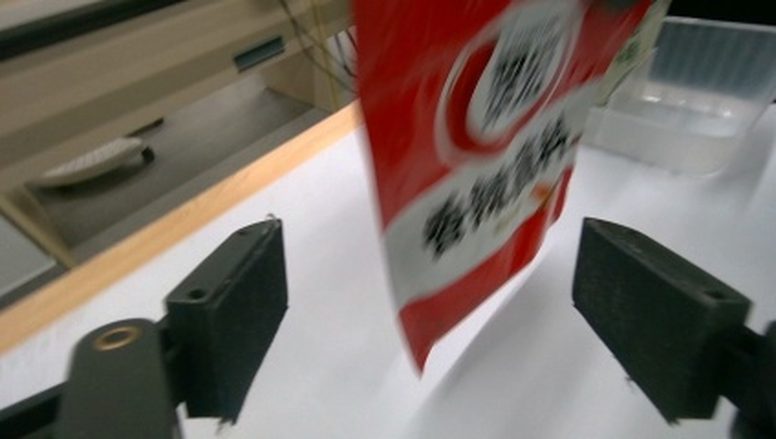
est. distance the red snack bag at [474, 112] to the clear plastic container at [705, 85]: 44cm
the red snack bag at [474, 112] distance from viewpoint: 15cm
